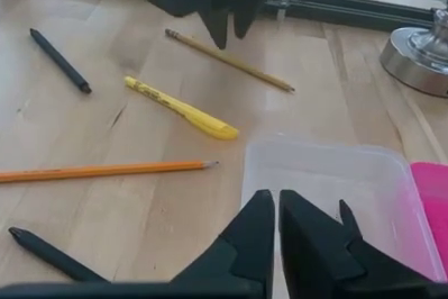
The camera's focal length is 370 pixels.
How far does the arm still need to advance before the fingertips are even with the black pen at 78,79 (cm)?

Approx. 27.3 centimeters

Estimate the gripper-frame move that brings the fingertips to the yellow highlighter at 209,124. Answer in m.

Left by 0.045 meters; down by 0.043 meters; forward by 0.235 meters

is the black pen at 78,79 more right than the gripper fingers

No

